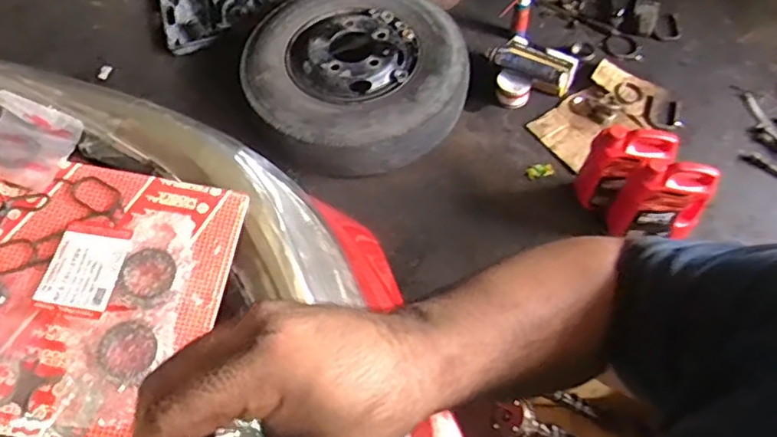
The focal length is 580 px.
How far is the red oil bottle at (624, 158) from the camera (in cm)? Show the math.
Edges: (577, 199), (677, 135)
Real size ≈ 32.9 cm
Size in pixels = √((677 - 577)² + (199 - 135)²) = 119 px
Distance from the camera = focal length · real size / size in pixels = 580 · 32.9 / 119 = 160.4 cm
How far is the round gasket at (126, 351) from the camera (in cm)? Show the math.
Edges: (127, 320), (127, 380)
Real size ≈ 5.8 cm
Size in pixels = 380 - 320 = 60 px
Distance from the camera = focal length · real size / size in pixels = 580 · 5.8 / 60 = 56.1 cm
